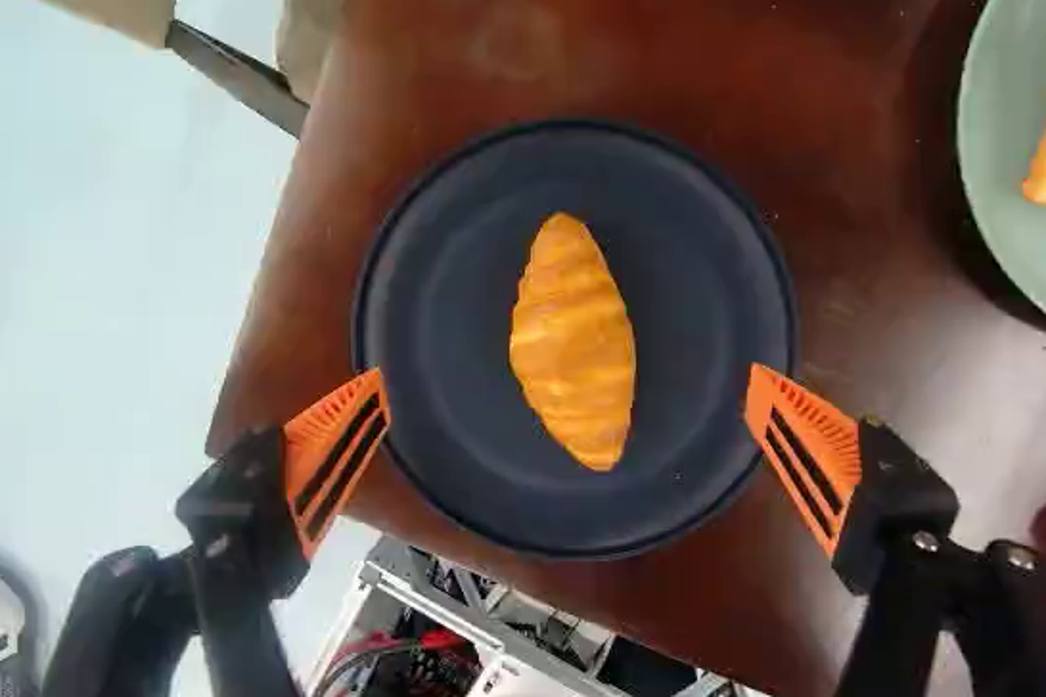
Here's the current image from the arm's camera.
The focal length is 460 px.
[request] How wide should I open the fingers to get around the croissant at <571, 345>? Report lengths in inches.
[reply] 2.6in
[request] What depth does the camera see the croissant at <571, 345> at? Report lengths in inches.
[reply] 9.1in
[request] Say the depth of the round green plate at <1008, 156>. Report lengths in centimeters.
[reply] 24.0cm
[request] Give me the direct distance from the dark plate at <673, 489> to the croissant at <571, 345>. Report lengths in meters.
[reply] 0.117m
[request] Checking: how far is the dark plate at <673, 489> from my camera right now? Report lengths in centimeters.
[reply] 27.1cm
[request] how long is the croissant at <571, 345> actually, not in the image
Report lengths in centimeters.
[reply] 13.0cm
